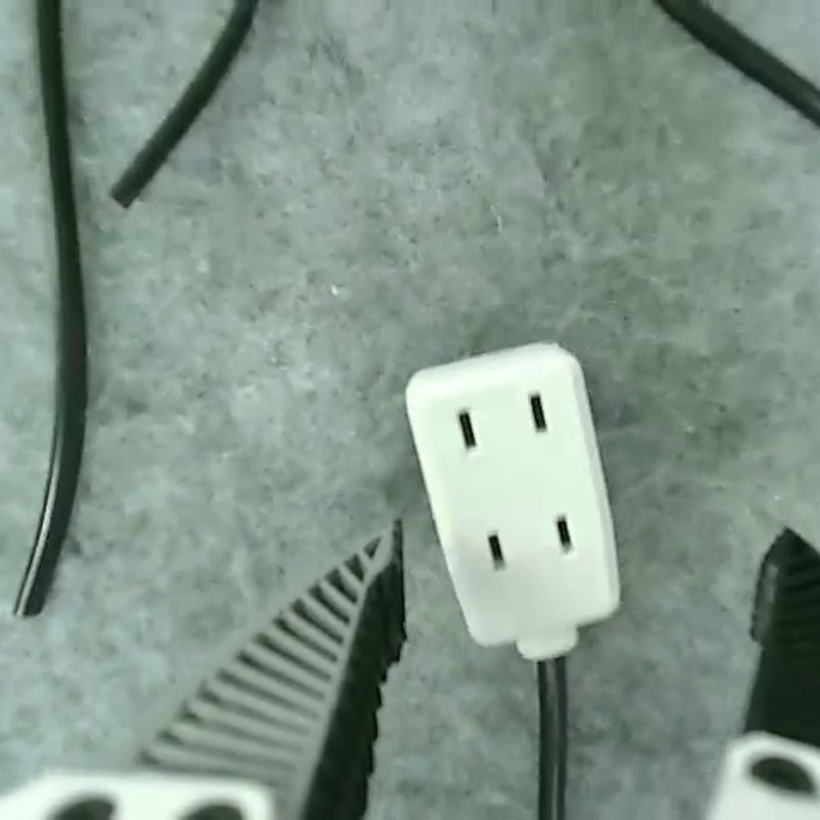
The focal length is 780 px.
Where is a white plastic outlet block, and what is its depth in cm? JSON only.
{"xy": [513, 487], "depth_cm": 12.1}
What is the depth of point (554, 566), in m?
0.124
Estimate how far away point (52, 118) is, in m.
0.124
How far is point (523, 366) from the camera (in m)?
0.120
